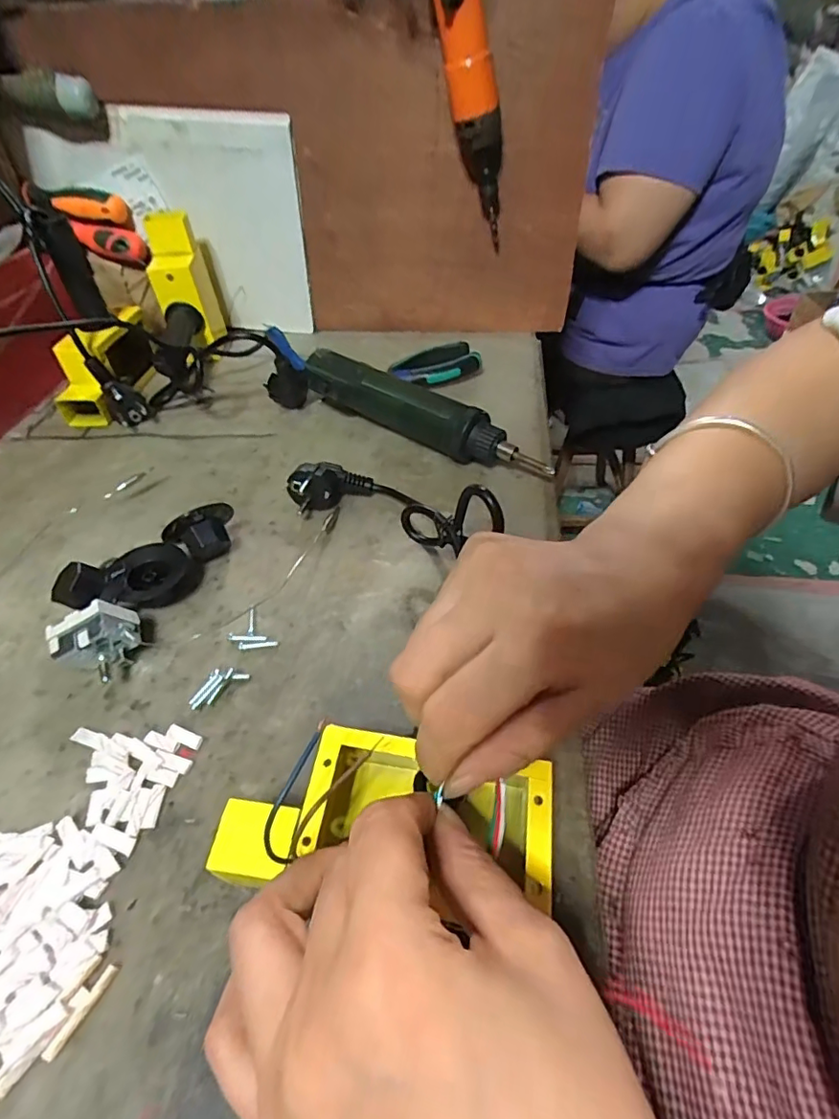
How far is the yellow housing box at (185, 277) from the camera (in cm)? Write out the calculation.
Edge pixels: (153, 211), (209, 344)
Physical span across the line of sight ≈ 14.9 cm
Apparent span = sqrt((209 - 153)^2 + (344 - 211)^2) = 144 px
Focal length ≈ 540 px
Depth = focal length * physical span / apparent span = 540 * 14.9 / 144 = 55.9 cm
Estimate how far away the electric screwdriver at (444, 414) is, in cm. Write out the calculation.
Edge pixels: (306, 372), (553, 473)
Physical span across the line of sight ≈ 22.4 cm
Apparent span = sqrt((553 - 306)^2 + (473 - 372)^2) = 267 px
Depth = focal length * physical span / apparent span = 540 * 22.4 / 267 = 45.3 cm
